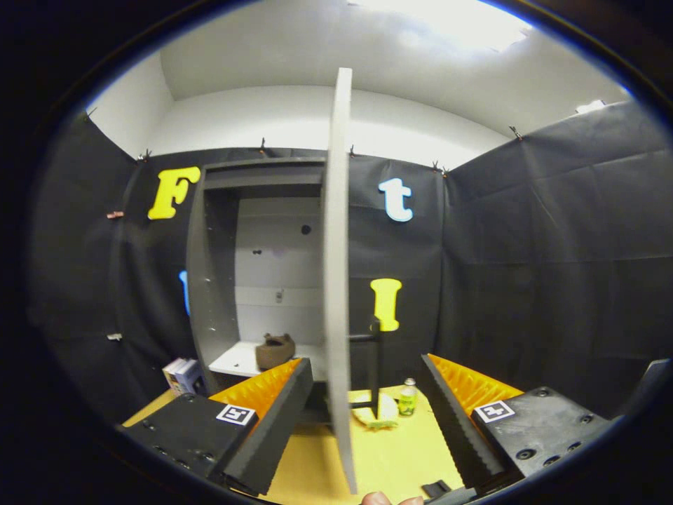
> Depth comparison between pixel <408, 316> and pixel <249, 362>: which is farther?
pixel <408, 316>
> How much distance separates the camera from pixel <249, 252> (centimeters)?
80.8 centimeters
> Given pixel <266, 395> and pixel <179, 211>, return the one closer to the camera.
pixel <266, 395>
> Is pixel <447, 346> in front of pixel <306, 177>, as seen from the camera?
no
